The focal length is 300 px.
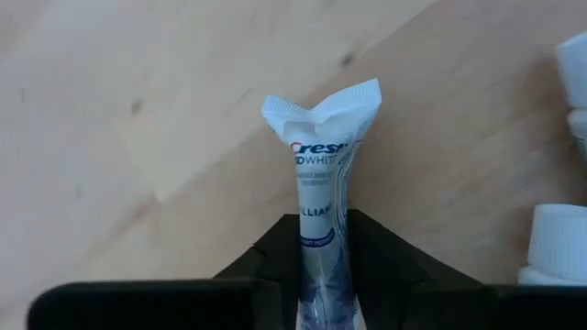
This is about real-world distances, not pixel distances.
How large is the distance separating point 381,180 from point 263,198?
0.049m

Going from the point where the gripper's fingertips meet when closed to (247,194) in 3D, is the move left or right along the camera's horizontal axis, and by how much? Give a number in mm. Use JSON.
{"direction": "left", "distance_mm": 31}

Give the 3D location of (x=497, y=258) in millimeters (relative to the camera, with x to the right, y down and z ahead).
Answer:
(75, 34, 110)

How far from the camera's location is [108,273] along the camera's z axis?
0.148 m

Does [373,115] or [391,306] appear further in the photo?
[373,115]

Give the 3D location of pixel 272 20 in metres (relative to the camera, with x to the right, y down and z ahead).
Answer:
(-0.009, -0.059, 0.117)

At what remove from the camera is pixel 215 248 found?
13.5 cm

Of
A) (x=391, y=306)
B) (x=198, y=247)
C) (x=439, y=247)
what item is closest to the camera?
(x=391, y=306)

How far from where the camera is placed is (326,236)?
0.282ft

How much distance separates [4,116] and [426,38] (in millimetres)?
202

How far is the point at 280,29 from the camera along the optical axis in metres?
0.117

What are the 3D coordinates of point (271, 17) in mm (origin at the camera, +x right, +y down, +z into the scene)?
(-10, -60, 117)

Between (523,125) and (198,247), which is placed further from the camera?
(198,247)

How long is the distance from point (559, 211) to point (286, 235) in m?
0.082

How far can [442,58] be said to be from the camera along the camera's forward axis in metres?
0.105

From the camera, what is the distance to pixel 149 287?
36 millimetres

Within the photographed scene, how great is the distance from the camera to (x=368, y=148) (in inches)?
4.54

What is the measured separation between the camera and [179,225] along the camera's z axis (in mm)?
137

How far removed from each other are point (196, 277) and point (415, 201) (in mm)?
103

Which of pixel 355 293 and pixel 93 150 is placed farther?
pixel 93 150

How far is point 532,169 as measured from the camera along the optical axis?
10.3 cm

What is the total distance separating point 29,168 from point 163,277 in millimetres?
91

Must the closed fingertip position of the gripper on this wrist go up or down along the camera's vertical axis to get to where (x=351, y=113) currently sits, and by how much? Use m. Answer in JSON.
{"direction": "up", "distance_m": 0.036}

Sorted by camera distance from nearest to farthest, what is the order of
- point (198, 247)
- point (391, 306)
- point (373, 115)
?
point (391, 306), point (373, 115), point (198, 247)

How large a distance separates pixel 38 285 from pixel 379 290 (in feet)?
0.601

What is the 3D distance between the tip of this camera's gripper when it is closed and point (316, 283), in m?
0.027

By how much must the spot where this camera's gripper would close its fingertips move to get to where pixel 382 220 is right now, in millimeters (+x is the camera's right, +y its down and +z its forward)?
(24, 2, 8)
